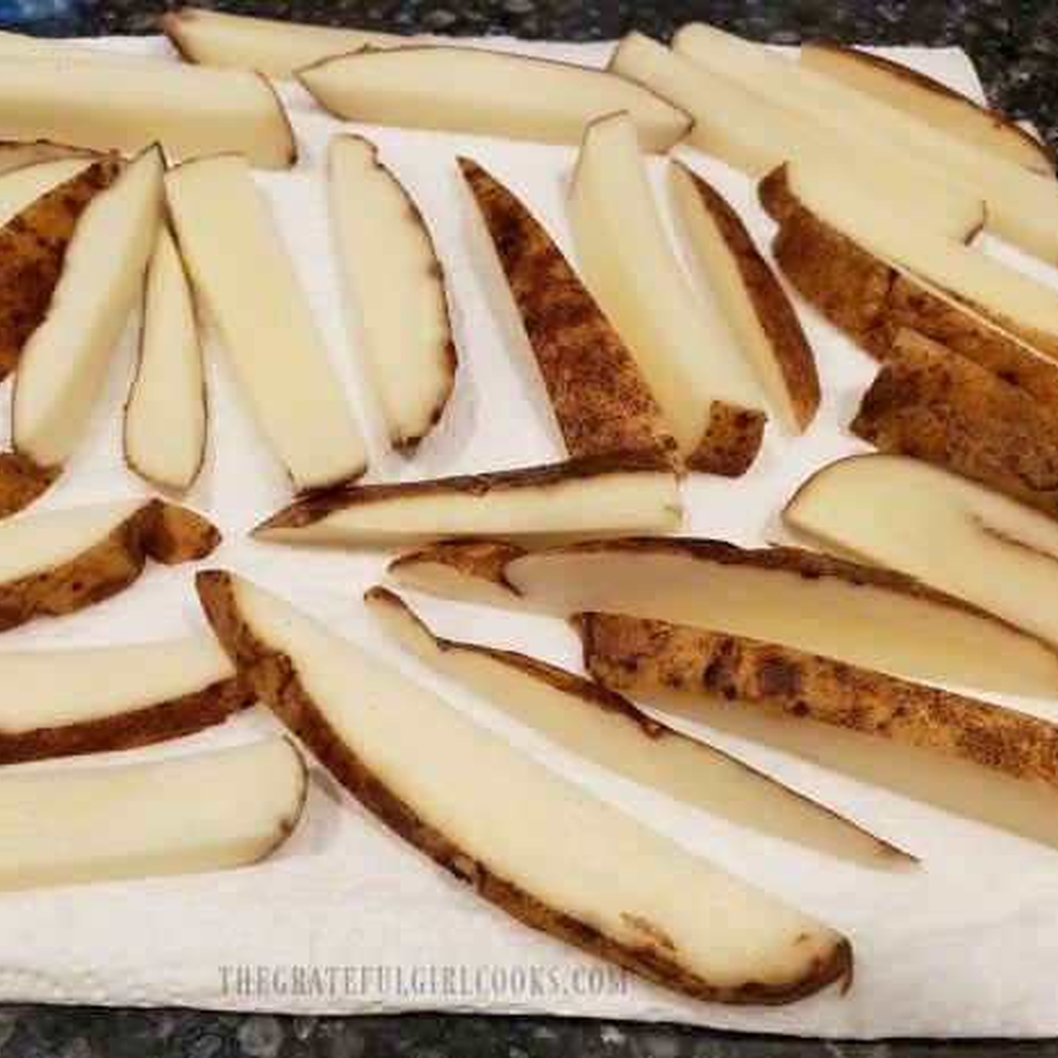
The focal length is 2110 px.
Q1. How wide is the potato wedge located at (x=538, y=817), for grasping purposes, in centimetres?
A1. 2.0 cm.

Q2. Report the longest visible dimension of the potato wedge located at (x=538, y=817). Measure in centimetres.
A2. 10.8 cm.

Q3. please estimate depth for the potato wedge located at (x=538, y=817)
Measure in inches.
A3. 12.3 in.

